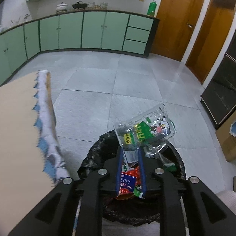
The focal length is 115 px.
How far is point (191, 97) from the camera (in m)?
1.26
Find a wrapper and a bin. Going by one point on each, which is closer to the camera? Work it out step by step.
Wrapper: pixel (145, 132), depth ≈ 12.8 cm
Bin: pixel (92, 157), depth ≈ 32.5 cm
Compare the depths: 12.8 < 32.5
Answer: wrapper
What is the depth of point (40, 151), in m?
0.11
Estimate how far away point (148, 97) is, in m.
1.04
